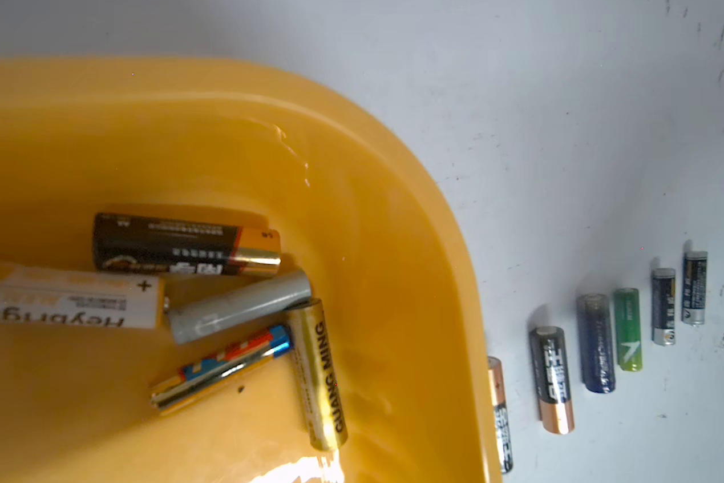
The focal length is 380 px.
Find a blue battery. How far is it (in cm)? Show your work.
Location: (595, 320)
Opposite edges: (592, 294), (600, 393)
Span in pixels = √((600 − 592)² + (393 − 294)²) = 99 px
True span ≈ 4.9 cm
Depth = focal length × true span ÷ span in pixels = 380 × 4.9 ÷ 99 = 18.8 cm
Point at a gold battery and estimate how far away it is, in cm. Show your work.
Location: (321, 403)
Opposite edges: (302, 303), (330, 451)
Span in pixels = √((330 − 302)² + (451 − 303)²) = 151 px
True span ≈ 5.0 cm
Depth = focal length × true span ÷ span in pixels = 380 × 5.0 ÷ 151 = 12.6 cm
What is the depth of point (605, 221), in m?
0.202
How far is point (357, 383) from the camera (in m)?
0.136
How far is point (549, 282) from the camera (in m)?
0.189
